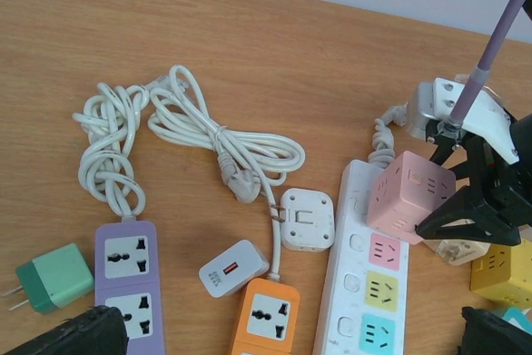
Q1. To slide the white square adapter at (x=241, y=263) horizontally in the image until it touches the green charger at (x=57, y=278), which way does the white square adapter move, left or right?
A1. left

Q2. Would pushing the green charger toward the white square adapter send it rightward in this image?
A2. yes

